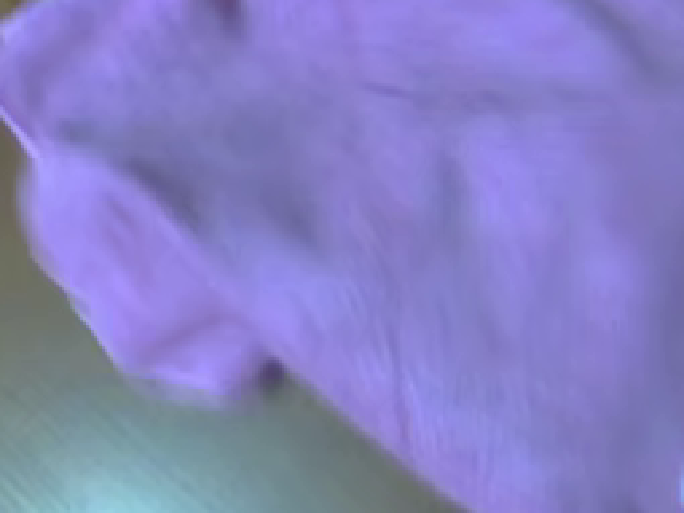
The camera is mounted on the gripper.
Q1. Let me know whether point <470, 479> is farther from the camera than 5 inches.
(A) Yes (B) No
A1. (A)

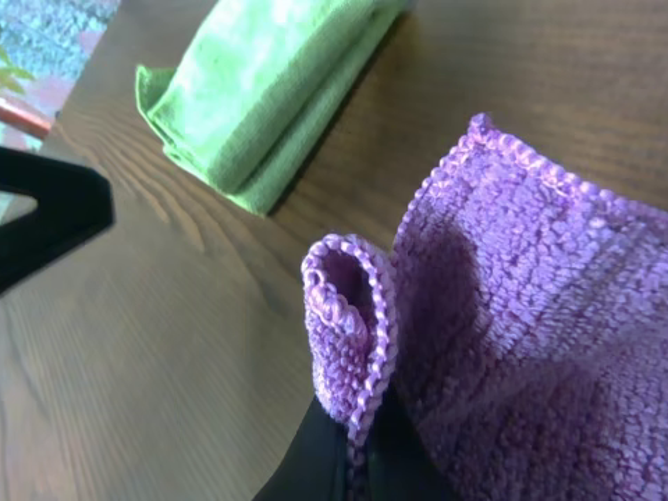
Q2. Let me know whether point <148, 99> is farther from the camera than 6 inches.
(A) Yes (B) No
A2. (A)

